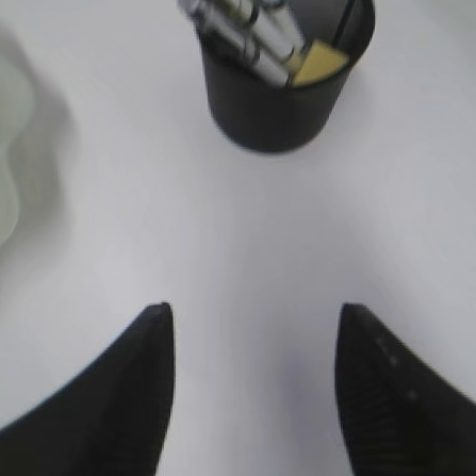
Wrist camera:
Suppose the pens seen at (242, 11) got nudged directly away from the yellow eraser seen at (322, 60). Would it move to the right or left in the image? left
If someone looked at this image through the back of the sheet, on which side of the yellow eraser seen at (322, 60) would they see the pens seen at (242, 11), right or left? right
